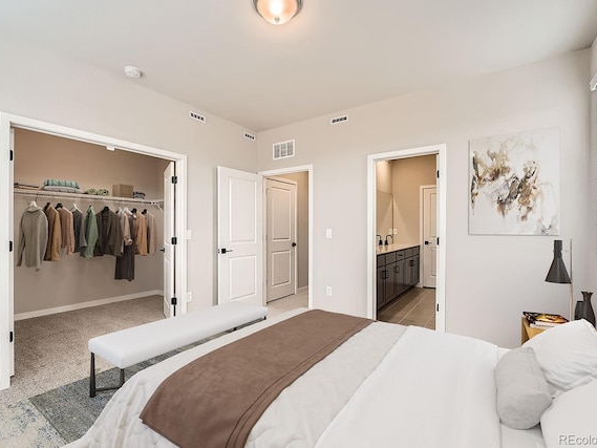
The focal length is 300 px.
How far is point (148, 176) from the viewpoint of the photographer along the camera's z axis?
549cm

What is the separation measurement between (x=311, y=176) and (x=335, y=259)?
1161mm

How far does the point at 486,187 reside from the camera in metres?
3.00

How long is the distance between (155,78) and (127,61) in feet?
1.08

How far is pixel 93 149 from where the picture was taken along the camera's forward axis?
4.71 metres

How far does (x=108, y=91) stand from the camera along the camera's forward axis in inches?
115

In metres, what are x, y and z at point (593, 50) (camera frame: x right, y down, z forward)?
(2.39, -1.40, 2.54)

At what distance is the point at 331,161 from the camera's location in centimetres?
400

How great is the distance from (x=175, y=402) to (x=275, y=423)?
441mm

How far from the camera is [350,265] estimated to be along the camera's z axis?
383 centimetres

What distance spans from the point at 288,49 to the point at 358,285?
2669mm

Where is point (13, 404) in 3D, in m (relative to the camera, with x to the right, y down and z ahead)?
(-1.95, 1.24, 2.03)

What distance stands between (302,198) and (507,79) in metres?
3.57

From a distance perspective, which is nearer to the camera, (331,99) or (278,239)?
(331,99)

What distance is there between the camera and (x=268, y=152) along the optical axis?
182 inches

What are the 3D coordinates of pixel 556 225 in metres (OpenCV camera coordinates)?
(2.24, 0.01, 2.71)

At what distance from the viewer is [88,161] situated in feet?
15.3

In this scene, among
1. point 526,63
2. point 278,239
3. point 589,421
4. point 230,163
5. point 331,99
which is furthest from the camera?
point 278,239

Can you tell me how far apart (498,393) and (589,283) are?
218 cm

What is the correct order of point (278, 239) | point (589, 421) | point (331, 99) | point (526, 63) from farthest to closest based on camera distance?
point (278, 239)
point (331, 99)
point (526, 63)
point (589, 421)

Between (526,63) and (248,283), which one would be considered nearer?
(526,63)

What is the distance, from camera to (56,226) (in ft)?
12.8

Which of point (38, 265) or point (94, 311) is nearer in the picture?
point (38, 265)
